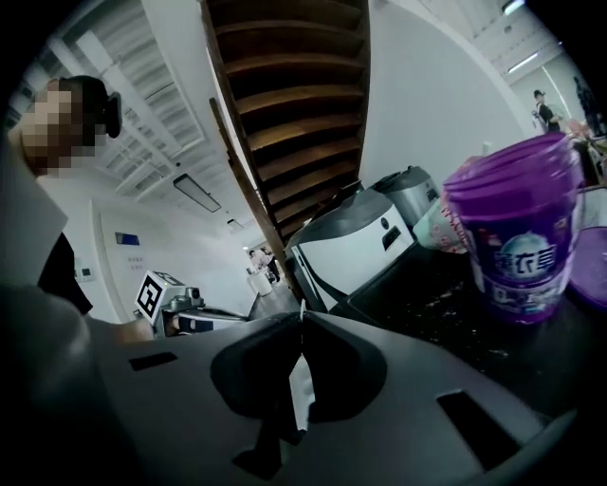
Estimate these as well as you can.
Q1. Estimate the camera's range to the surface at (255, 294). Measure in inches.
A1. Around 159.0 inches

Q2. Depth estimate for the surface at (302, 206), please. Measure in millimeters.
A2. Around 1693 millimeters

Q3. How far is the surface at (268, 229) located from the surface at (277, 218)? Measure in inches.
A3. Around 6.2 inches

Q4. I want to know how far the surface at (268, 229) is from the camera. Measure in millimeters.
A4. Around 1640 millimeters

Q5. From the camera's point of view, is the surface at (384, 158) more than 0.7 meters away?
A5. Yes

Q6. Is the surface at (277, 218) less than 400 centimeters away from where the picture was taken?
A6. Yes

